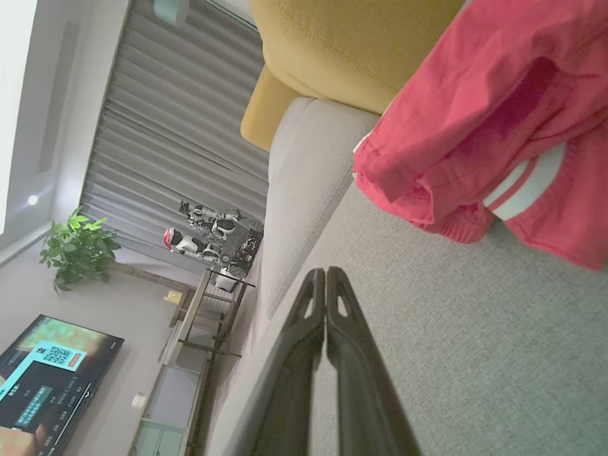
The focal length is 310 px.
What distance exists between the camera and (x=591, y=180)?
0.406ft

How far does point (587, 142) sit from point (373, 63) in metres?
0.456

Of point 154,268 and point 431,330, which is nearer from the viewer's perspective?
point 431,330

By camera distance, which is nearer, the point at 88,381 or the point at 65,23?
the point at 88,381

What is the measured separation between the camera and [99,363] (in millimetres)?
2550

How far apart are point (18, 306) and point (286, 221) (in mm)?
3183

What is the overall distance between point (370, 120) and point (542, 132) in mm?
579

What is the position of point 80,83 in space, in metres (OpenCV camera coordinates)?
(-2.317, -1.491, 3.418)

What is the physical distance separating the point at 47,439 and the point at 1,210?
217.3 centimetres

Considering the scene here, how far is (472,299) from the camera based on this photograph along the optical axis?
0.173m

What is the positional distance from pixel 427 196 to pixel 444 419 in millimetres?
123

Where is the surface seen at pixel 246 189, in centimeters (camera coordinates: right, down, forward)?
(-72.7, -47.9, 405.5)

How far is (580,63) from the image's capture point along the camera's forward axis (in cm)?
11.2

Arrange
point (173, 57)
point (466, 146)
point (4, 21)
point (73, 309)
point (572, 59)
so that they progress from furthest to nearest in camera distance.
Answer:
1. point (173, 57)
2. point (73, 309)
3. point (4, 21)
4. point (466, 146)
5. point (572, 59)

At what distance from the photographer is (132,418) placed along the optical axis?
2.286 metres

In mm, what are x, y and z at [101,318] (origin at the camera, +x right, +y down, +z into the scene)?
(-1917, 855, 2971)

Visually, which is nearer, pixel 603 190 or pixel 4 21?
pixel 603 190

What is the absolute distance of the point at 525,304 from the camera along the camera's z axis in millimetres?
145

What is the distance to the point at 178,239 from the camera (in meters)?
3.964

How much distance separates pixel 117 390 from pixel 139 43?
3.344m

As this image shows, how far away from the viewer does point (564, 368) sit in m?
0.121

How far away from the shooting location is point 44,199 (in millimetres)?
3750

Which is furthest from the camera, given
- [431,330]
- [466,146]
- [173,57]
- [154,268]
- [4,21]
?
[154,268]
